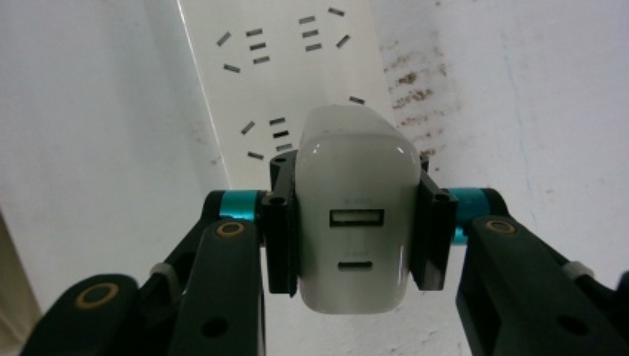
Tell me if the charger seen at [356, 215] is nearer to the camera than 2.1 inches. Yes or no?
No
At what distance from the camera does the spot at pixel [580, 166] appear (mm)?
Maybe 197 millimetres.
